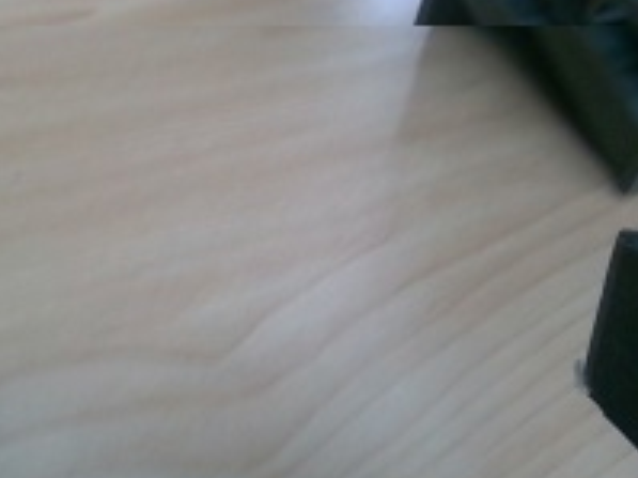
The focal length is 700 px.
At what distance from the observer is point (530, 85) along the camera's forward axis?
269 millimetres

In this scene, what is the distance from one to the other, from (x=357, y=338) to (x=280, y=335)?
2.0 cm

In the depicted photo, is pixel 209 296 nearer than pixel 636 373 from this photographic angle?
No

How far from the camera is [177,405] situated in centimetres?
15.8

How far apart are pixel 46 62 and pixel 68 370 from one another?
12.4cm

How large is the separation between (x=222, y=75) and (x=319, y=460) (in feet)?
0.46

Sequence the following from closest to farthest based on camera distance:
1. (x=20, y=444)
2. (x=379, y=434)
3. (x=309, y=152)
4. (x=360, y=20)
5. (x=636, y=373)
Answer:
(x=636, y=373) → (x=20, y=444) → (x=379, y=434) → (x=309, y=152) → (x=360, y=20)

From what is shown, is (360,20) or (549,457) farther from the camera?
(360,20)

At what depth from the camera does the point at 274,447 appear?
15.8 centimetres

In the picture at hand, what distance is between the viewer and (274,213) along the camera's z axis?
20.4cm

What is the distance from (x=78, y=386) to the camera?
0.15 meters

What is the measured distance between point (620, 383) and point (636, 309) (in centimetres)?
1.0

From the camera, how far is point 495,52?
278mm

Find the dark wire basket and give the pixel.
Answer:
[636,88]

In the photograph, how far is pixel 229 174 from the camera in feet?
0.69

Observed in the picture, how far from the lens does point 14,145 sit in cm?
20.2

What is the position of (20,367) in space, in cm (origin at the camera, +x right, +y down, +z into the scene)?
(-7.0, 3.0, 15.5)

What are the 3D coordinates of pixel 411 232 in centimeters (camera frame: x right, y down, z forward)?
(2.6, -0.2, 21.0)
